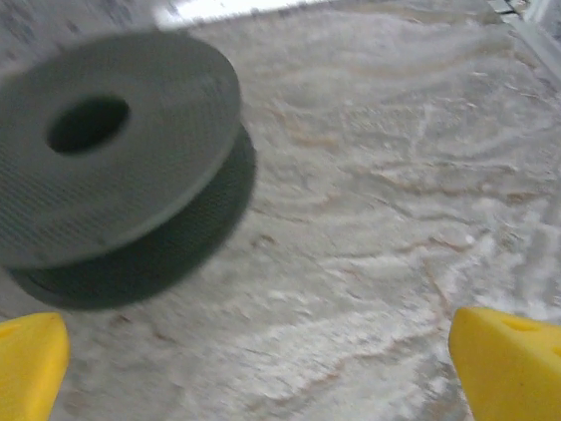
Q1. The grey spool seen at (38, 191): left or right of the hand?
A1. left

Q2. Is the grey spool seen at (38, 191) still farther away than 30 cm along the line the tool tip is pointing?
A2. No.

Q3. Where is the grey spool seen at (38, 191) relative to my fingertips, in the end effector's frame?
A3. Left: 12.1 cm / down: 2.4 cm / forward: 12.3 cm.

